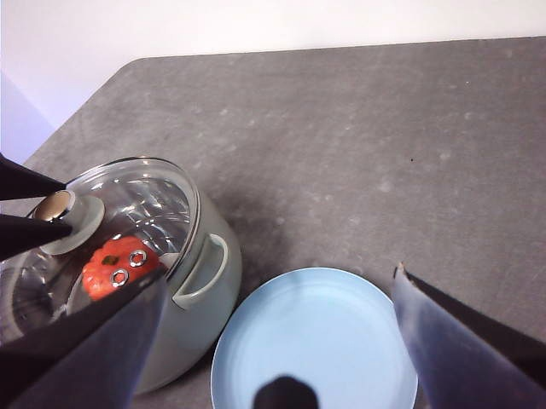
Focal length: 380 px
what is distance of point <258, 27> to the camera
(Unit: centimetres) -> roughly 79.5 centimetres
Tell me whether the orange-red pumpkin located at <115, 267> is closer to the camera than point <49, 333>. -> no
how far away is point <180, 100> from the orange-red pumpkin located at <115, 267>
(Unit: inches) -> roughly 19.4 inches
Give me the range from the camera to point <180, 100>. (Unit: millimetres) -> roughly 803 millimetres
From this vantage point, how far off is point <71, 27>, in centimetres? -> roughly 100.0 centimetres
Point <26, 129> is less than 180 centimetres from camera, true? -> yes
